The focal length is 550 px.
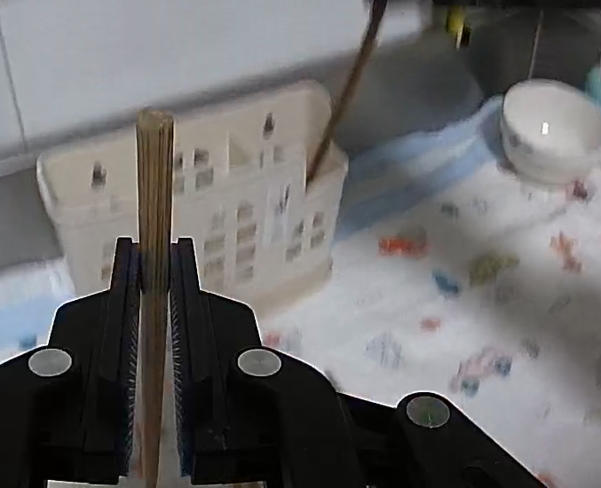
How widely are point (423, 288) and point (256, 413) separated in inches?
14.55

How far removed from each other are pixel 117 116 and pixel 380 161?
0.905 feet

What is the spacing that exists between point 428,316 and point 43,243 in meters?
0.302

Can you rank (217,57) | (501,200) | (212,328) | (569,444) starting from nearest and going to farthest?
(212,328) < (569,444) < (217,57) < (501,200)

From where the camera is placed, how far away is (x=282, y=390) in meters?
0.082

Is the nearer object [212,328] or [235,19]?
[212,328]

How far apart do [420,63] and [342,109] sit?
25.3 cm

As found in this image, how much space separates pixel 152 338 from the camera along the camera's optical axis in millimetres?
120

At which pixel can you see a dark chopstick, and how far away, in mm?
[351,82], 318 mm

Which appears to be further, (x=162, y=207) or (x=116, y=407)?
(x=162, y=207)

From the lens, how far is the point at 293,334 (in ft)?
1.305

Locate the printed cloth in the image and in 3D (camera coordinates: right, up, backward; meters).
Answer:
(505, 340), at (0.161, -0.080, -0.401)

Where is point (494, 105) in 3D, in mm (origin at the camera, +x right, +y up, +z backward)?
(248, 156, -637)

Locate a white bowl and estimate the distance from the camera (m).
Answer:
(557, 130), 0.561 m

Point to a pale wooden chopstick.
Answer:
[154,182]

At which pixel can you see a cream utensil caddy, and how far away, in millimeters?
(221, 217), 318 millimeters

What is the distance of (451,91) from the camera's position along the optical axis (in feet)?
1.974

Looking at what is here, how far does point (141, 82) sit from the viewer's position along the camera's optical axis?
390 mm

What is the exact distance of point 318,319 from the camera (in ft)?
1.346

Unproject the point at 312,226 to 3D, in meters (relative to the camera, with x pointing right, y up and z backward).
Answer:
(0.009, 0.012, -0.383)

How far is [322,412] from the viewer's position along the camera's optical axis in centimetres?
7.8

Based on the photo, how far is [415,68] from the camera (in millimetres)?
540
